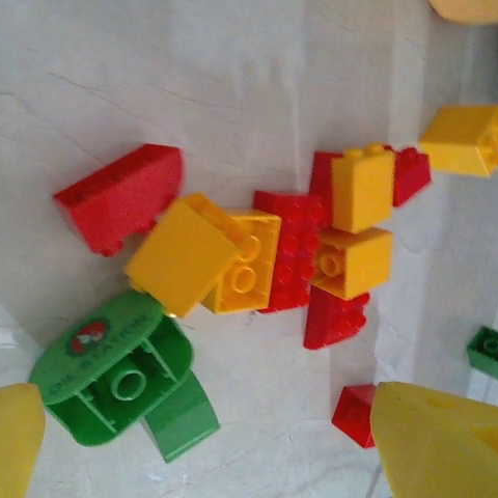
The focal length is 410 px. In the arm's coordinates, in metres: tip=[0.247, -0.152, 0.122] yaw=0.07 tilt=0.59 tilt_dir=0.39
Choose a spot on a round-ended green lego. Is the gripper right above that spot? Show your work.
Round-ended green lego: pixel (110, 377)
Where the gripper would land: (76, 277)
Gap right in the picture ≈ -0.001 m
Gap up in the picture ≈ -0.028 m
Picture right, in the arm's axes = (cos(yaw), sin(yaw)) = (cos(0.07), sin(0.07)) = (0.998, 0.070)
Picture up, in the arm's axes = (-sin(yaw), cos(yaw)) = (-0.070, 0.998)
Move = gap right × picture right + gap up × picture up = -0.001 × (0.998, 0.070) + (-0.028) × (-0.070, 0.998) = (0.001, -0.028) m
Target = tip + move = (0.247, -0.152) + (0.001, -0.028) = (0.248, -0.180) m
Length of the move = √(0.001² + (-0.028)²) = 0.028 m
Lined up (within 0.02 m)? 0.028 ≥ 0.02, so no
